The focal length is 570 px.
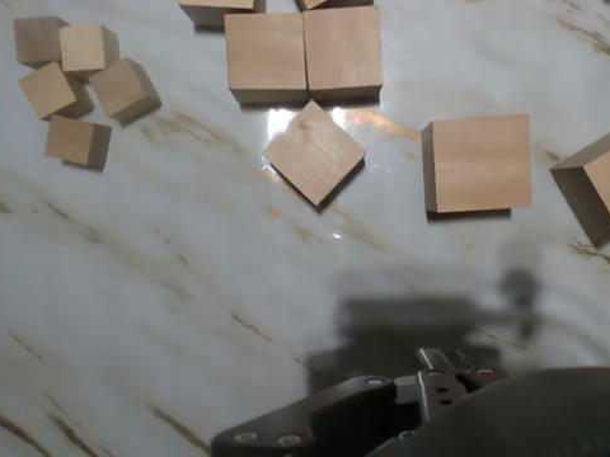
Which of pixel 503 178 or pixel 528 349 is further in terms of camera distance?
pixel 528 349

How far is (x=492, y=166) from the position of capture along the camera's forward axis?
1.173ft

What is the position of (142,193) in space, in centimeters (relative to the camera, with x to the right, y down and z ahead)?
(-11.9, -2.6, 43.2)

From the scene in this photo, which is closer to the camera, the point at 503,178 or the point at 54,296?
the point at 503,178

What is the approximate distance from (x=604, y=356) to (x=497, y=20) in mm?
259

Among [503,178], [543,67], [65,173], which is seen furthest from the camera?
[65,173]

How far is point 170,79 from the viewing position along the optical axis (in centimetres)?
42.5

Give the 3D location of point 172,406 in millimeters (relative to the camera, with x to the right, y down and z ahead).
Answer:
(-99, 134, 438)

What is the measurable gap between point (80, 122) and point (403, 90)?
0.226m

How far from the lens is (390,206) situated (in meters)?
0.420

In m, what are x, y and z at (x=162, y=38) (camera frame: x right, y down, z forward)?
(-0.103, -0.137, 0.424)

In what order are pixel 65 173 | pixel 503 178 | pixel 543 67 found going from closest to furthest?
pixel 503 178 < pixel 543 67 < pixel 65 173

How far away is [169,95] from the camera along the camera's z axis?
16.77 inches

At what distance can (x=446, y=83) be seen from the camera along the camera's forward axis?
0.412 m

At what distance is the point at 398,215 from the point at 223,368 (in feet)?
0.571

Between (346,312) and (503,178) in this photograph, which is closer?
(503,178)

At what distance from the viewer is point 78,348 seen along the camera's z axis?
44.0 centimetres

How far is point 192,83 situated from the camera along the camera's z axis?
424 millimetres

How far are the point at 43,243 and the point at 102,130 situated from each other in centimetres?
9.6

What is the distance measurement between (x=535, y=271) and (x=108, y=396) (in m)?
0.331

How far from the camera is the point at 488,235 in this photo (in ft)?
1.366

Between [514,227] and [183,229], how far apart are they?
0.244 m

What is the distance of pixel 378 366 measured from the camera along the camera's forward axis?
16.78 inches
